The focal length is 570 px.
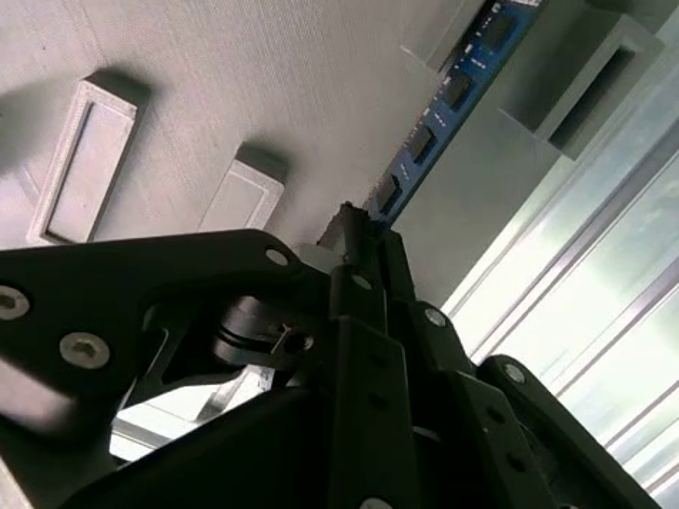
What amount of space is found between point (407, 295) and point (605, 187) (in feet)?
0.335

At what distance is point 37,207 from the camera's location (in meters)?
0.172

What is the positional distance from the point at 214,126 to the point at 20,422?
12.3cm

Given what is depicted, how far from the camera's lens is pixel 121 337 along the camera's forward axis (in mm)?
76

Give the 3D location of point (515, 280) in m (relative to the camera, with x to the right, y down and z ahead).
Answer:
(0.065, 0.010, 0.211)

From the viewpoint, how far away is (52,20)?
159 millimetres

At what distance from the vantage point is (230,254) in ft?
0.350

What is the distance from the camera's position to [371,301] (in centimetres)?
11.5

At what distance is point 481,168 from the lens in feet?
0.602

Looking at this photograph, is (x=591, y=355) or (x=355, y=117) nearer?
(x=355, y=117)

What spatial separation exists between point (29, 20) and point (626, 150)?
7.37 inches

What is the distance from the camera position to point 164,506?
59 mm

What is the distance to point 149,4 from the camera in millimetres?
158

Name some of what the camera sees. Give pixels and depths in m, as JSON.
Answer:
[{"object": "holder block", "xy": [594, 63], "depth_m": 0.149}]

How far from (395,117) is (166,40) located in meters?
0.070

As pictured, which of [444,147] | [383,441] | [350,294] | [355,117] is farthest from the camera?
[355,117]

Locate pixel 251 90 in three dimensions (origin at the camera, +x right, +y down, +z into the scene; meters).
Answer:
(-0.026, -0.049, 0.170)

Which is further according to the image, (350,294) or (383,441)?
(350,294)
